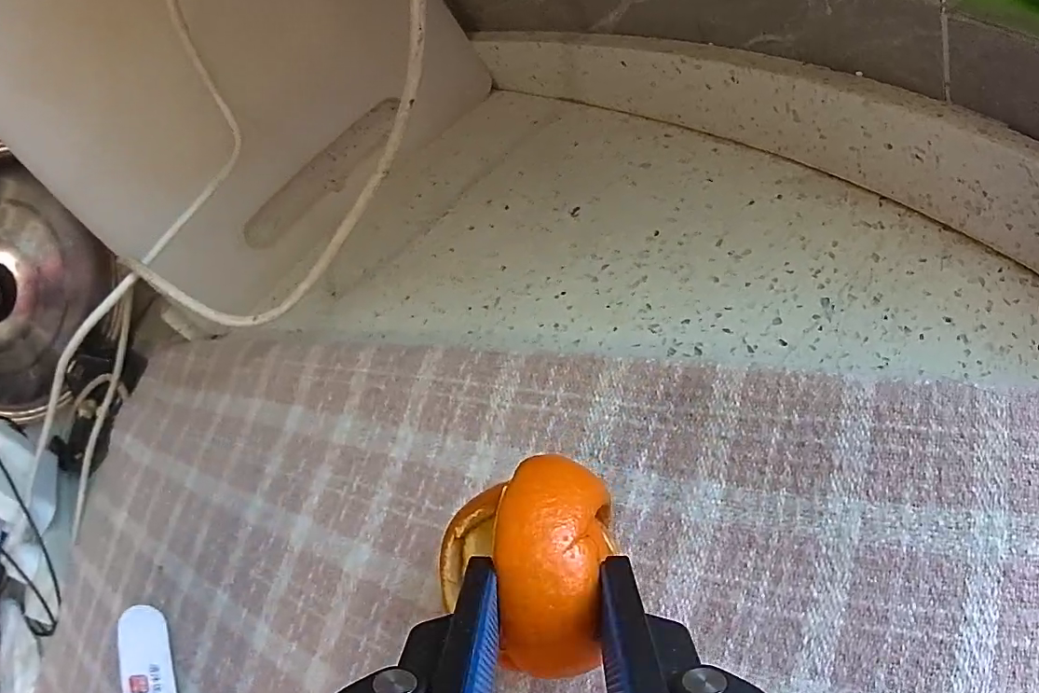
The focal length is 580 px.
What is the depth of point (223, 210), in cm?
31.2
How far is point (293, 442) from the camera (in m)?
0.252
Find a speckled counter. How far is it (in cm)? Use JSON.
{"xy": [747, 245], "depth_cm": 20.8}
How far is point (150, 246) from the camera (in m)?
0.294
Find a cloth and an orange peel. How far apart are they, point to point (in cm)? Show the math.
Cloth: pixel (934, 553), depth ~ 11.7 cm
Orange peel: pixel (552, 562), depth ~ 10.8 cm
Difference in the image plane ~ 9.5 cm
Depth difference = 11.7 - 10.8 = 0.9 cm
Straight-line distance = sqrt(difference in the image plane**2 + depth difference**2) = sqrt(9.5**2 + 0.9**2) = 9.5 cm
